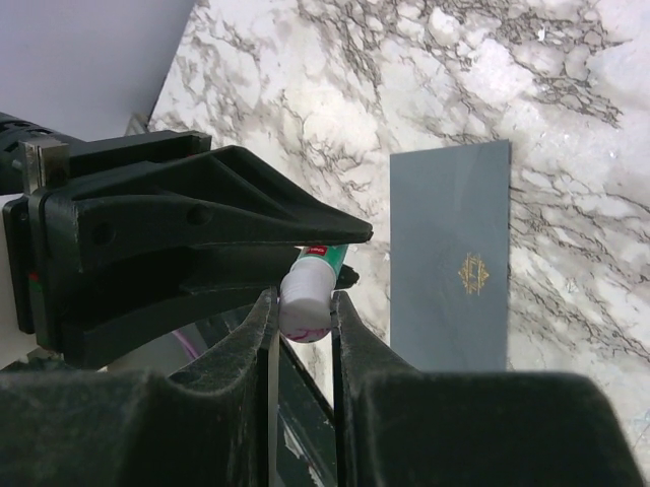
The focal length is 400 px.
I want the depth gap: how far behind pixel (513, 469) is pixel (567, 120)?
=> 0.266m
I want the depth gap: how far behind pixel (485, 332) is pixel (379, 263)?
=> 0.067m
I want the depth gap: how far behind pixel (346, 308) is pixel (347, 41)?
=> 0.295m
Compute the depth of pixel (464, 77) in camera coordinates.
=> 0.341m
Find the distance between pixel (485, 332) and pixel (346, 308).
=> 0.258m
